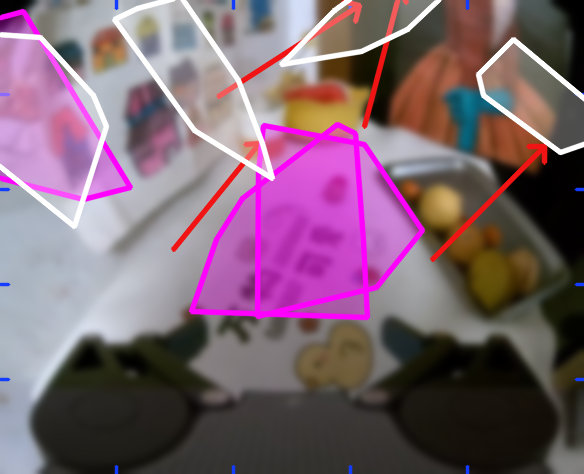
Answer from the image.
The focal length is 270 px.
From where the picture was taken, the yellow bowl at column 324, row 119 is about 42.8 centimetres away.
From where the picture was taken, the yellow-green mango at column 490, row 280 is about 20.2 centimetres away.
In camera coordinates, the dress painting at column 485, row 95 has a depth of 56.0 centimetres.
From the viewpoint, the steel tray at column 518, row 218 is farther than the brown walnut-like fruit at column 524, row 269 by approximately 9.4 centimetres.
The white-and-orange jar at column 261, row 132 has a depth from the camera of 40.1 centimetres.
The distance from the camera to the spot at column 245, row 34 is 34.7 centimetres.
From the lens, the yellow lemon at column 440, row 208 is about 28.1 centimetres away.
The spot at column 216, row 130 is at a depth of 36.7 centimetres.
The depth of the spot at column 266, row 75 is 45.9 centimetres.
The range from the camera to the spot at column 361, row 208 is 34.5 centimetres.
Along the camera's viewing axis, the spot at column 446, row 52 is 52.3 centimetres out.
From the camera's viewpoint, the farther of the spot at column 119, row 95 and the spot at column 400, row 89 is the spot at column 400, row 89.
